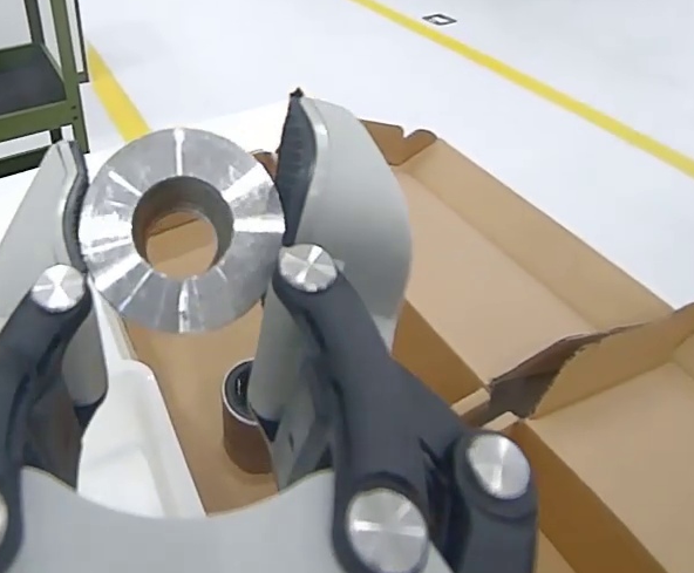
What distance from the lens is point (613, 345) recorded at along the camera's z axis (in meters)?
0.45

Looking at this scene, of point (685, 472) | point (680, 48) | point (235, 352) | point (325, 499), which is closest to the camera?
point (325, 499)

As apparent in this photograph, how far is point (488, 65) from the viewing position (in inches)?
84.12

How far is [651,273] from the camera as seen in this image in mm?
1471

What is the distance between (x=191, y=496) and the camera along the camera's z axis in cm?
33.4

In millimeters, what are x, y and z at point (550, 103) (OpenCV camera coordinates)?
(675, -606, 1967)

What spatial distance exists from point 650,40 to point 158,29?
2049 millimetres

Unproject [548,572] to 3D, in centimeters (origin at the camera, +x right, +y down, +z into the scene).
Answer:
(12.2, 17.7, 43.3)

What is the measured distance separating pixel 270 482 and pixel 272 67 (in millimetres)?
1834

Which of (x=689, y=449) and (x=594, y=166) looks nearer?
(x=689, y=449)

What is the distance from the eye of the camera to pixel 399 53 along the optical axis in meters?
2.16

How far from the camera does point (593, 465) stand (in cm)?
41.6

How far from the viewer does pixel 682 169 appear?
178.3cm

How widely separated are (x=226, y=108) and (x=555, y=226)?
1.40m

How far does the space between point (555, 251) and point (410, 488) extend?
0.59 metres

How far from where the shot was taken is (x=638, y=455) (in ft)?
1.44

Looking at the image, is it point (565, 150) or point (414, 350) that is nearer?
point (414, 350)
